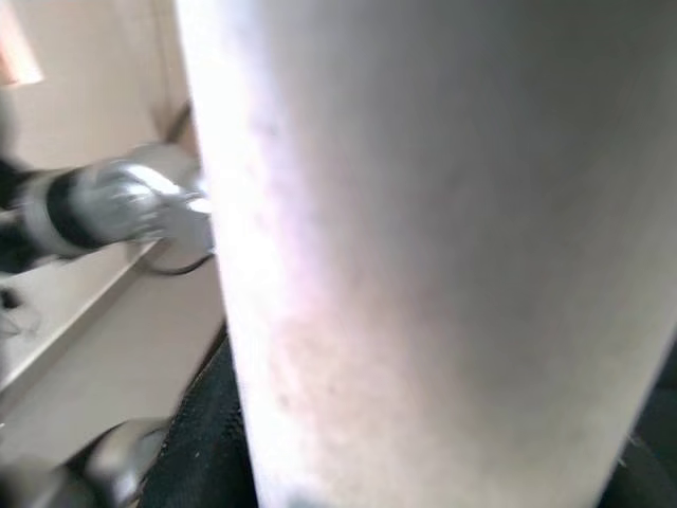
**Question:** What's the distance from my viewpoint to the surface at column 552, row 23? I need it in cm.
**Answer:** 3.7 centimeters

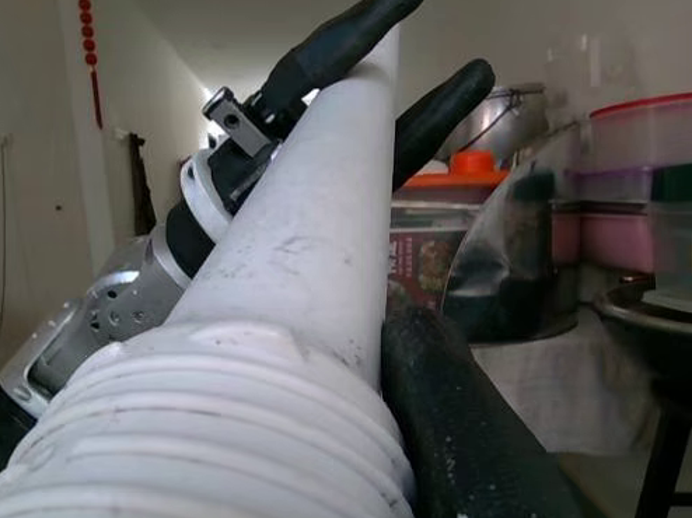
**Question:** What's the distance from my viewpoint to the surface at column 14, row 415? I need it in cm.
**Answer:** 27.0 centimeters

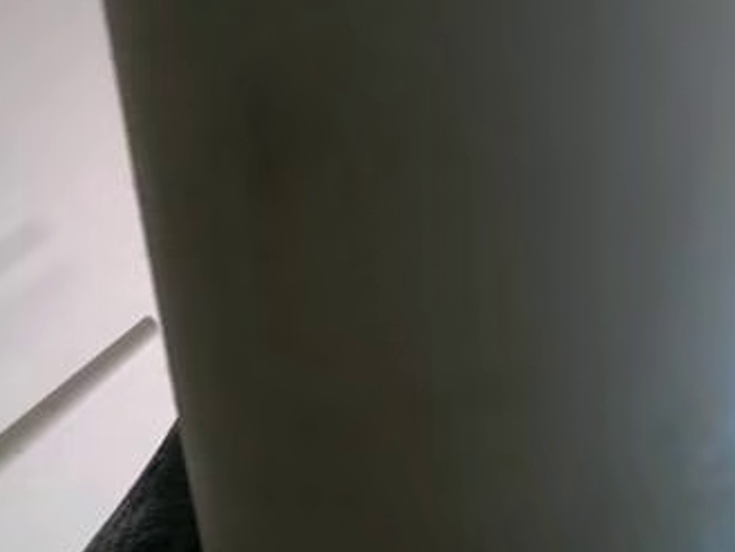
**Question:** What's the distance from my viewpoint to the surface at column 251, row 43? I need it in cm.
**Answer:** 5.3 centimeters

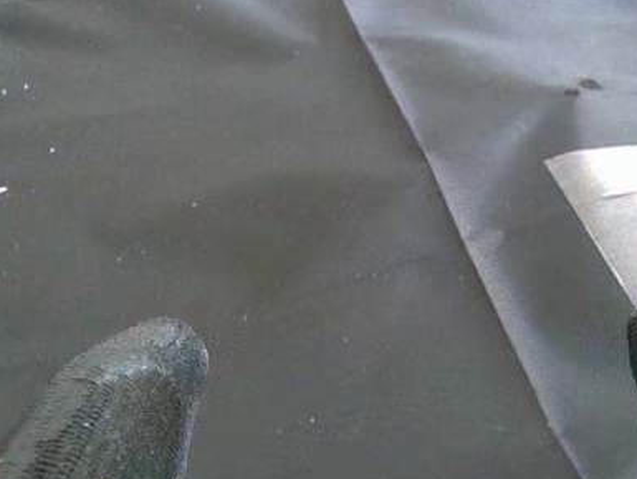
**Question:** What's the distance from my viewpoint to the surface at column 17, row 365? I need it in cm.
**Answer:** 19.3 centimeters

